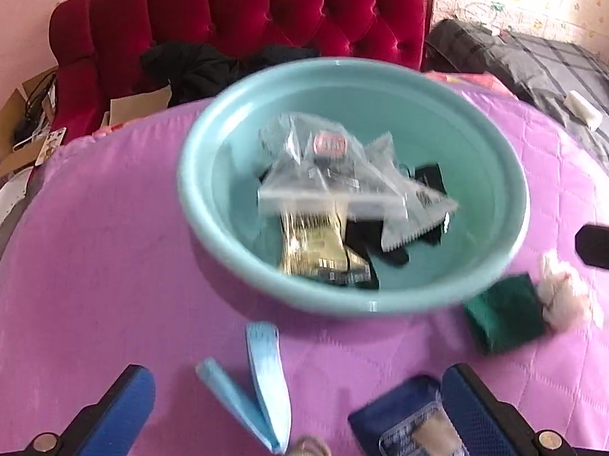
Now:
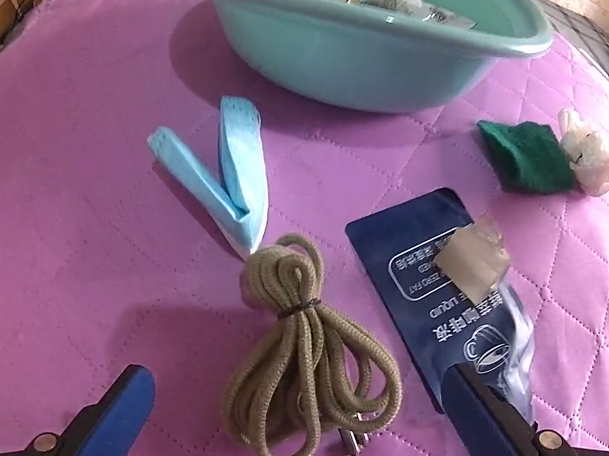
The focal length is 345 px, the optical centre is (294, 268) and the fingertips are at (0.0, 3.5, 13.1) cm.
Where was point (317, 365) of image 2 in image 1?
out of view
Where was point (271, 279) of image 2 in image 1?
out of view
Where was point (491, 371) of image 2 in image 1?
out of view
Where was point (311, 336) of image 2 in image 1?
out of view
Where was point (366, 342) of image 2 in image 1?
out of view
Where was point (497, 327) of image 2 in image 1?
out of view
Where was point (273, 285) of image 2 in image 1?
out of view
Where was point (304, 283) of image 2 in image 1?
out of view
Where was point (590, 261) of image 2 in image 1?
[555, 397]
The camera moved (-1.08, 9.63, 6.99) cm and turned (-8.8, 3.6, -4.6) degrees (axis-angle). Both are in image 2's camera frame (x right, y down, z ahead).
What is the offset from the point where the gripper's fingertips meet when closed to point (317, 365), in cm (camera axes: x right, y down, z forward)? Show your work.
Match in image 1: out of view, so can't triangulate
Depth ≈ 13.5 cm
Right of the camera = (x − centre x) × depth ÷ focal length = (317 − 294) × 13.5 ÷ 345 = 0.9 cm
Down from the camera = (y − centre y) × depth ÷ focal length = (365 − 268) × 13.5 ÷ 345 = 3.8 cm
From the fingertips = (right, down, depth) − fingertips = (0.9, 3.8, 13.5) − (0.0, 3.5, 13.1) = (0.9, 0.3, 0.4) cm
Between the fingers? yes
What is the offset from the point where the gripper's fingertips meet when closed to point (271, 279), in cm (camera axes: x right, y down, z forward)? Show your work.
Match in image 1: out of view, so can't triangulate
Depth ≈ 13.8 cm
Right of the camera = (x − centre x) × depth ÷ focal length = (271 − 294) × 13.8 ÷ 345 = -0.9 cm
Down from the camera = (y − centre y) × depth ÷ focal length = (279 − 268) × 13.8 ÷ 345 = 0.4 cm
From the fingertips = (right, down, depth) − fingertips = (-0.9, 0.4, 13.8) − (0.0, 3.5, 13.1) = (-0.9, -3.1, 0.7) cm
Between the fingers? no
